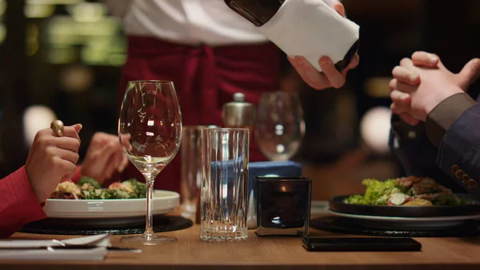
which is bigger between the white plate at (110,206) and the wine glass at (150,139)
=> The wine glass is physically larger.
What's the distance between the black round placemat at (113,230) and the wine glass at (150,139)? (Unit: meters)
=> They're about 0.18 metres apart.
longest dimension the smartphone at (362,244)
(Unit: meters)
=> It measures roughly 0.16 metres.
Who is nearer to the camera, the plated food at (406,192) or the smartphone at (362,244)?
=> The smartphone.
